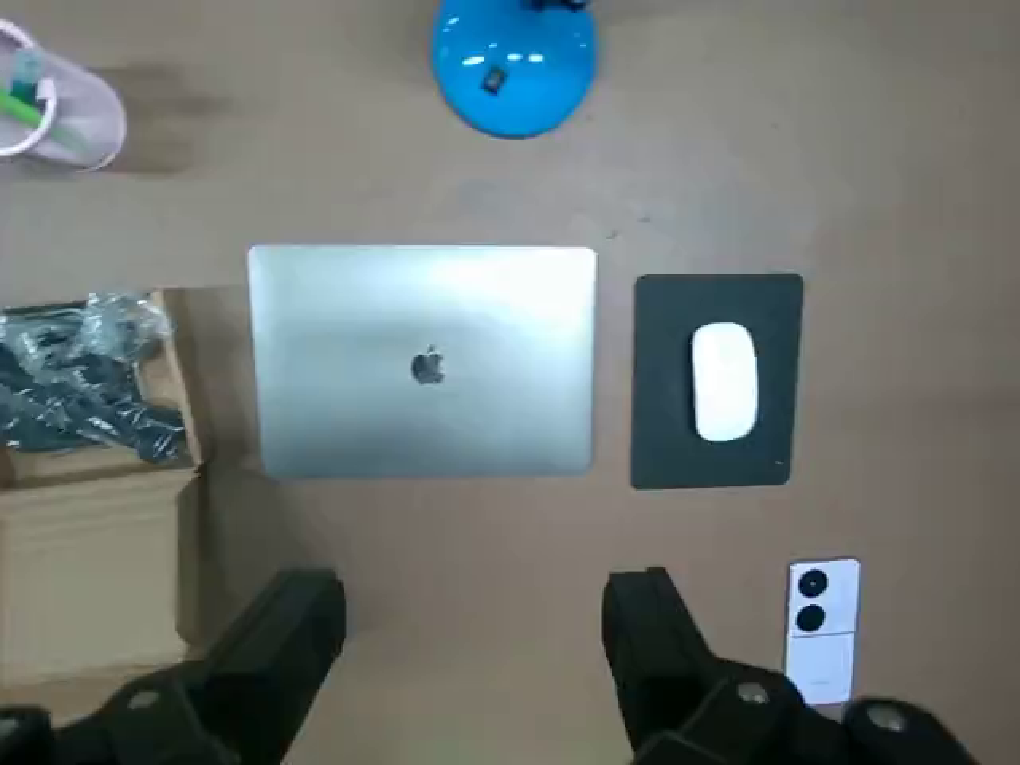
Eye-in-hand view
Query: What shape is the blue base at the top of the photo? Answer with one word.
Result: Round
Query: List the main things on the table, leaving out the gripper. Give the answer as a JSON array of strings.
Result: ["laptop", "mouse", "mouse pad", "phone", "cardboard box", "pen holder", "blue base"]
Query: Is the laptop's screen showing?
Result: No, the lid is closed.
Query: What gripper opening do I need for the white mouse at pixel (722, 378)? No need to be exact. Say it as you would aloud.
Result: Fifty-nine millimetres.
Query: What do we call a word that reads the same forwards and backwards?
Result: A word that reads the same in both directions is called a palindrome.
